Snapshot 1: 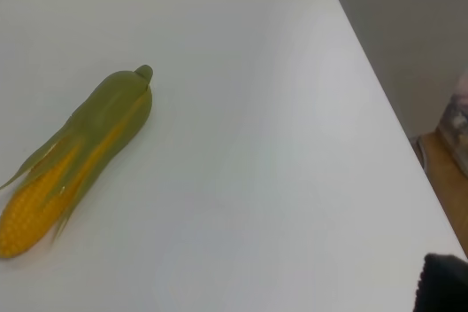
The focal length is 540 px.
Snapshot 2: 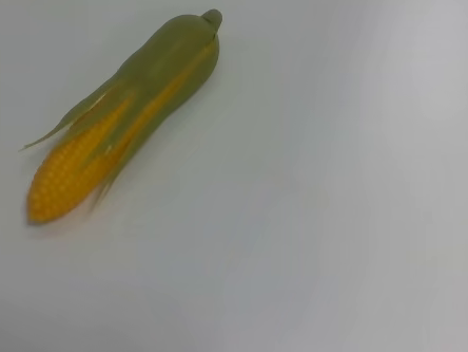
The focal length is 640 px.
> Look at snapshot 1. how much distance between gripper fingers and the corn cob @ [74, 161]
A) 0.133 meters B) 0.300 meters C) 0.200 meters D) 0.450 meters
B) 0.300 meters
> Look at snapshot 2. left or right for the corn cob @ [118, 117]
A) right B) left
B) left
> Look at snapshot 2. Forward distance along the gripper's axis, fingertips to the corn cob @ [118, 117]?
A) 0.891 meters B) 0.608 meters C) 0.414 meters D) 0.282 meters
D) 0.282 meters
